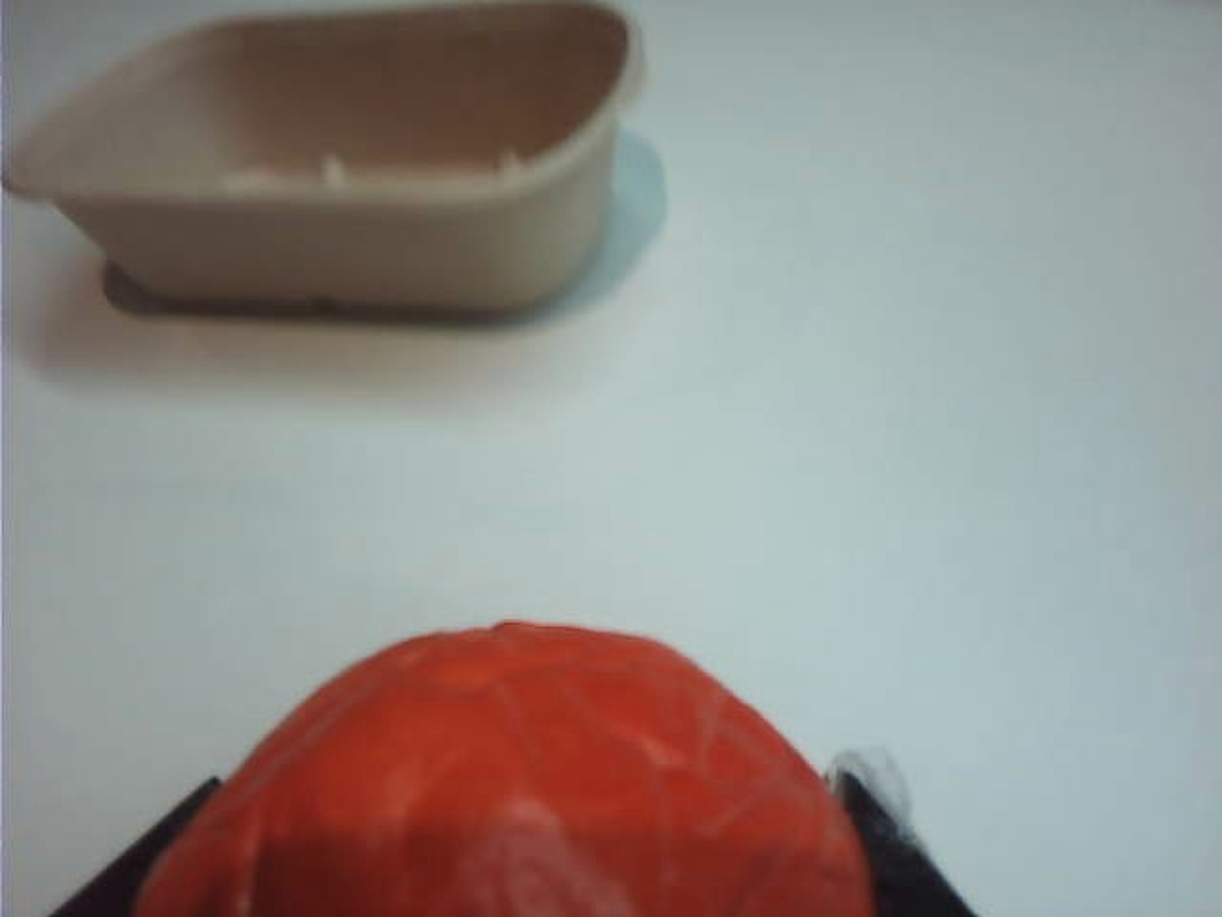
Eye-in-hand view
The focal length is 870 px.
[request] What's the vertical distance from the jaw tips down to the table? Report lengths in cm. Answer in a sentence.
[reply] I'd estimate 6.3cm.
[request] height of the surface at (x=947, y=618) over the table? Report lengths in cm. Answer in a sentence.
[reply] It's 0.0cm up.
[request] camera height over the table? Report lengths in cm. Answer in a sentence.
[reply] It's 15.7cm up.
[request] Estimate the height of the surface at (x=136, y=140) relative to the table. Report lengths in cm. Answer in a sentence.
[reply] It's 3.2cm up.
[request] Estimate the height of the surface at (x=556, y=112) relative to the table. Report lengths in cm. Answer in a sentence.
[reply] Its height is 2.2cm.
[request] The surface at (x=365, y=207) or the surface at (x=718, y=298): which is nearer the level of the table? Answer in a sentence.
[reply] It's the surface at (x=718, y=298).
